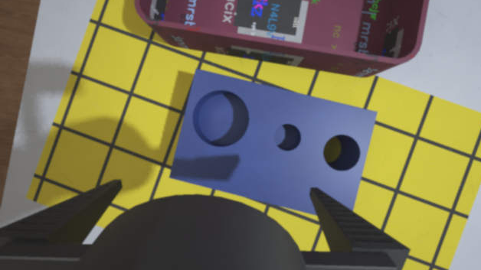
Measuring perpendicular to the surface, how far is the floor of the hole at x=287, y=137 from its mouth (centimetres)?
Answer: 1.6
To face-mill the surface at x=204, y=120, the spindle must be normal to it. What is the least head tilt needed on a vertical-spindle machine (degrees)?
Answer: 0
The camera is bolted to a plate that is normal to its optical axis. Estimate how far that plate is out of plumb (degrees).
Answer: 86
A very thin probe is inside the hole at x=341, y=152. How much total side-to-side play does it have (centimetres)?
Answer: 3.2
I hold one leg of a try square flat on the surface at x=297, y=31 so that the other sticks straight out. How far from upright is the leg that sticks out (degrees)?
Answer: 0
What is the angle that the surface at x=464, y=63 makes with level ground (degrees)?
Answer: 0
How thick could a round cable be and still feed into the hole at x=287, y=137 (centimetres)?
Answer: 2.4
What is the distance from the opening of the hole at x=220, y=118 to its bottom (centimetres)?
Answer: 2.2
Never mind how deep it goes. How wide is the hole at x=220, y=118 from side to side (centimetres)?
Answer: 5.0
